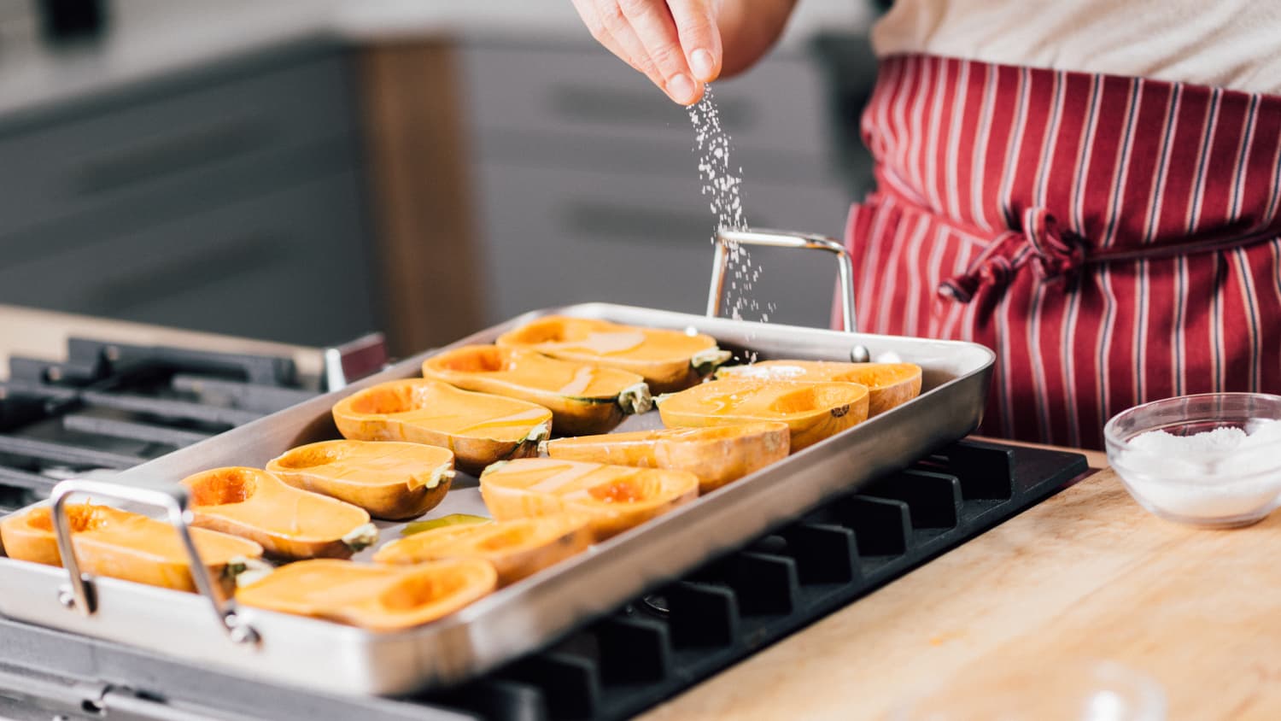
The roasted squash slice at (371, 592) sits 108 centimetres from the camera.
From the lens, the spot at (1133, 151) is about 145 centimetres away.
From where the picture was taken, the spot at (561, 608) is about 108 centimetres away.
